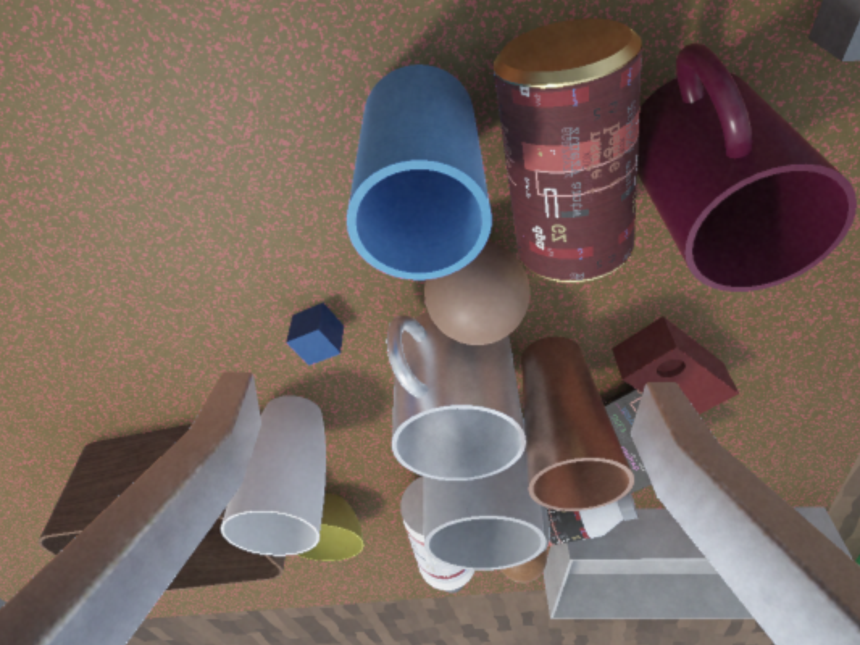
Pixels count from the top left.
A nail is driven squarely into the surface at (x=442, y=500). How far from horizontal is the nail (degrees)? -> 0°
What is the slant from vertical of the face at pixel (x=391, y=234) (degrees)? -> 0°
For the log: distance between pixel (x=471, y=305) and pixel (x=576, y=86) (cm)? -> 13.6 cm
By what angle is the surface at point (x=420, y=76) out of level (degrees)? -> 90°
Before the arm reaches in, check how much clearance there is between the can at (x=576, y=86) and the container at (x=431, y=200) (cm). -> 1.2 cm
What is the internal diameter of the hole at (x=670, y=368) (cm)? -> 2.0 cm
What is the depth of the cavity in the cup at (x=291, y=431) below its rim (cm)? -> 10.6 cm
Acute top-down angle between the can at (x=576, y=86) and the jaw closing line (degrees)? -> 76°
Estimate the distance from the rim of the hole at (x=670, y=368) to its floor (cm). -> 0.6 cm
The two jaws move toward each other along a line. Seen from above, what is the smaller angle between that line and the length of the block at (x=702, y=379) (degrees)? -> 38°
